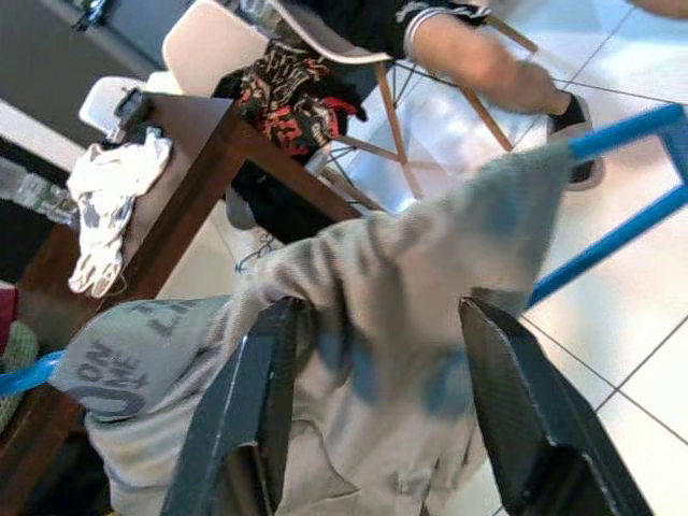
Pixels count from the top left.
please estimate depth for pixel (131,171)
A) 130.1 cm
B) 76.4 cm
B
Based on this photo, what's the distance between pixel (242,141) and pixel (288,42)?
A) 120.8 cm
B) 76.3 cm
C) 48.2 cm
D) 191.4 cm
C
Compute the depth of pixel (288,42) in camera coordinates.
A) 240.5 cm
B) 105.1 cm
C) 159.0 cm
B
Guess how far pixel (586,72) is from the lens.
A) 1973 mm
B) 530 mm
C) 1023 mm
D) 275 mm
C
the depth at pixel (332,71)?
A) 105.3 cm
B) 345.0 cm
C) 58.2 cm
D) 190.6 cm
A
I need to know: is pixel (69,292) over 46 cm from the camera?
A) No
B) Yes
B
